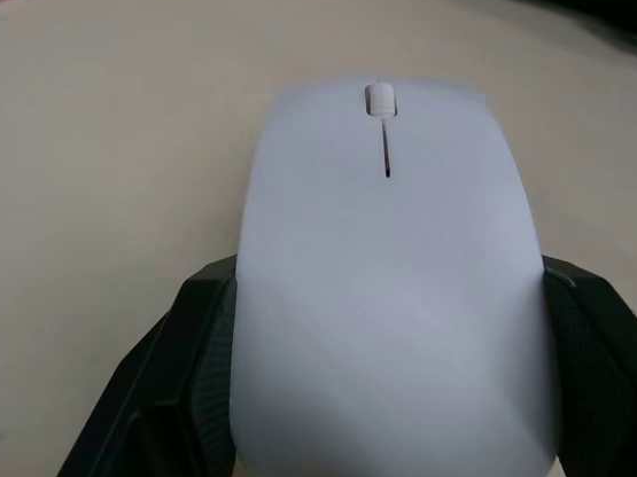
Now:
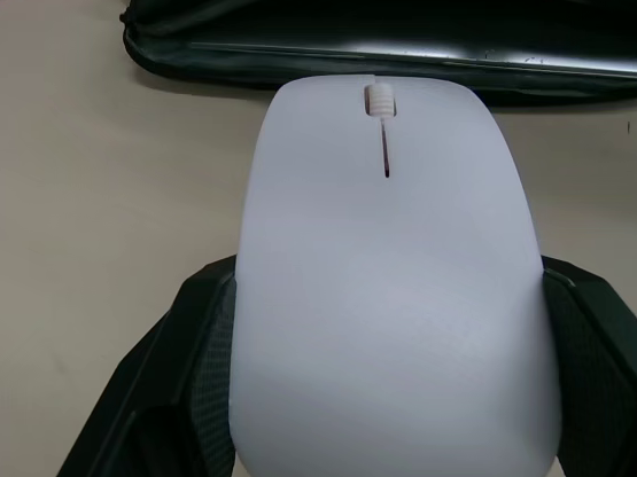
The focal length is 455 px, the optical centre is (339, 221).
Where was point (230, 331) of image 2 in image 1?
on the gripper
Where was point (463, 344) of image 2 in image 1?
moved
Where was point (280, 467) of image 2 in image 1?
moved
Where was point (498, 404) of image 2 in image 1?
moved
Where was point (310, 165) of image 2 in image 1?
moved
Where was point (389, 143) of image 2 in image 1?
moved
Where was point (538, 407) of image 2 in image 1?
on the gripper
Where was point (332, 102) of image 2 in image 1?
moved
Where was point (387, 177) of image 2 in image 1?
moved
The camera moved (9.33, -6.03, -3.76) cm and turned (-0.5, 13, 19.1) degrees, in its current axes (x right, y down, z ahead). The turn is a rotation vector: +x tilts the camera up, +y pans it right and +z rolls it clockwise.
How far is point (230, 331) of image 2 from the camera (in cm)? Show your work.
Match in image 1: it moves with the camera, so can't triangulate
Depth by eye ≈ 7.3 cm
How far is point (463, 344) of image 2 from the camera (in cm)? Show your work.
Match in image 1: it moved, so can't triangulate
Depth by eye ≈ 7.2 cm
